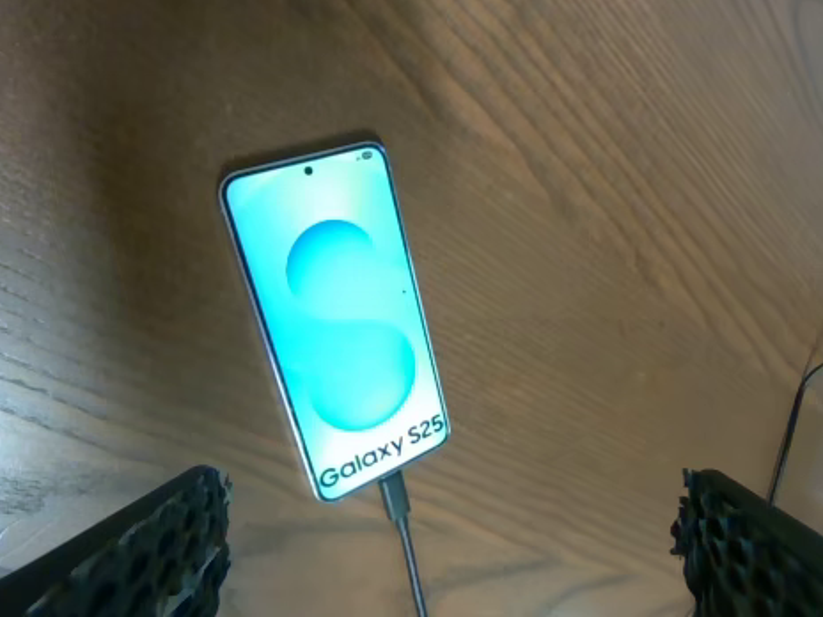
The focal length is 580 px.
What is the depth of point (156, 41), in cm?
19.5
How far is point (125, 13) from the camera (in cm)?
18.9
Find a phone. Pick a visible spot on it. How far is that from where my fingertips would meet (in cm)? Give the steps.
Where the fingertips would meet: pixel (445, 503), depth: about 9.5 cm
Phone: pixel (311, 210), depth: about 22.6 cm
Ahead = object depth - fingertip depth = 22.6 - 9.5 = 13.1 cm
Right of the fingertips: about -5.4 cm
Down from the fingertips: about -6.9 cm
Straight-line distance = sqrt(ahead^2 + right^2 + down^2) = sqrt(13.1^2 + (-5.4)^2 + (-6.9)^2) = 15.8 cm
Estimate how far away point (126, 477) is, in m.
0.21
